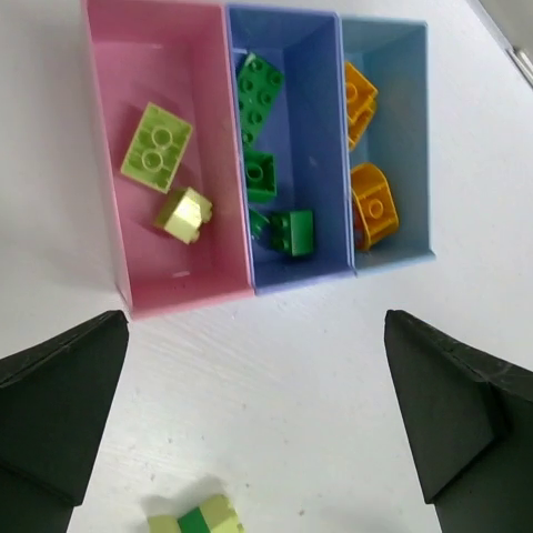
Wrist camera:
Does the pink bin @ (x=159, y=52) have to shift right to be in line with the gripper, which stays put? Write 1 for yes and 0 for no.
1
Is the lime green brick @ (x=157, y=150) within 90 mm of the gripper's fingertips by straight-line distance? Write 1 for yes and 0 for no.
0
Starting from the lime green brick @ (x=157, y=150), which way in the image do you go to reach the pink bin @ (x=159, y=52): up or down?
Up.
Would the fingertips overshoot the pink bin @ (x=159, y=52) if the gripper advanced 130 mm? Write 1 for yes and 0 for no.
0
